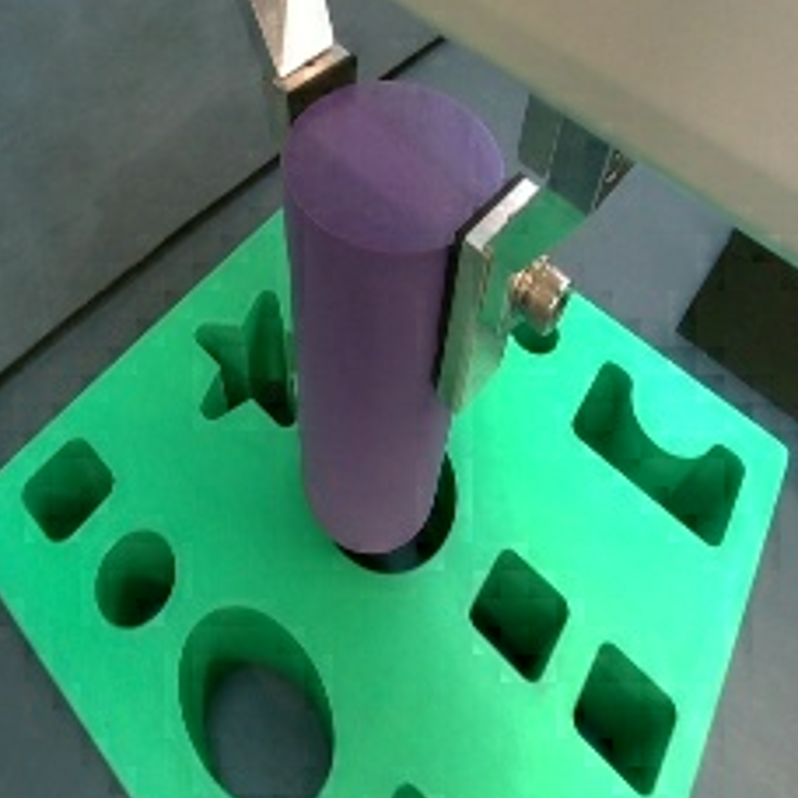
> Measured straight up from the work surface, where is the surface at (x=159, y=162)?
Approximately 0.027 meters
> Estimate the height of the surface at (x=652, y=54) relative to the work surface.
Approximately 0.200 meters
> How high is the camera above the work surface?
Approximately 0.229 meters
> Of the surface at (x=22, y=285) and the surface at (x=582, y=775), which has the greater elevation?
The surface at (x=582, y=775)
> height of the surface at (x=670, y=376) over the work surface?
Approximately 0.049 meters
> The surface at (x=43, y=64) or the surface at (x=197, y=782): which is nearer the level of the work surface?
The surface at (x=197, y=782)
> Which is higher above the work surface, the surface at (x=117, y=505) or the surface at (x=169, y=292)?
The surface at (x=117, y=505)
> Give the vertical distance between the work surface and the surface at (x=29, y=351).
Approximately 0.000 meters
